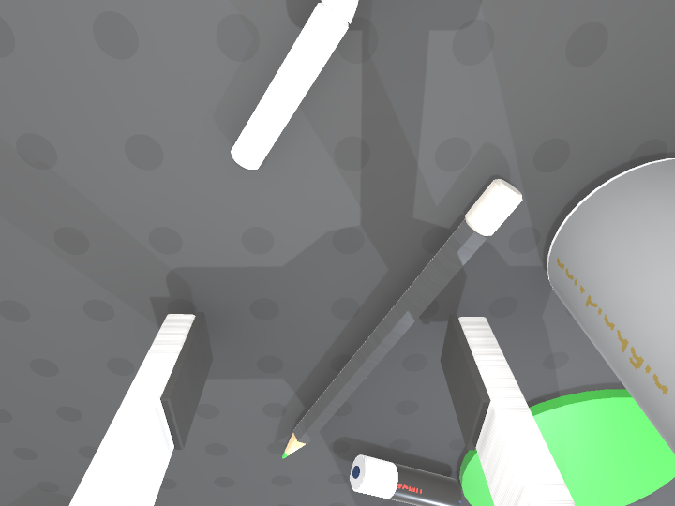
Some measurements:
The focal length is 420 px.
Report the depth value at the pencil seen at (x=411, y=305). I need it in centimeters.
12.7 cm or so.

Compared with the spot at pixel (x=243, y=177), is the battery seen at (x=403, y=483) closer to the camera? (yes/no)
No.

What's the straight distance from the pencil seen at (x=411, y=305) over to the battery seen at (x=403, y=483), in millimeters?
The distance is about 98 mm.

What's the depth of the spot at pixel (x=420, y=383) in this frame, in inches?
Roughly 6.3 in from the viewpoint.

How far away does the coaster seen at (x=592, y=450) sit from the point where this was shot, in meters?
The camera is 0.183 m from the coaster seen at (x=592, y=450).

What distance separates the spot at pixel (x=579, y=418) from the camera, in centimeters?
Looks like 17.0 cm.

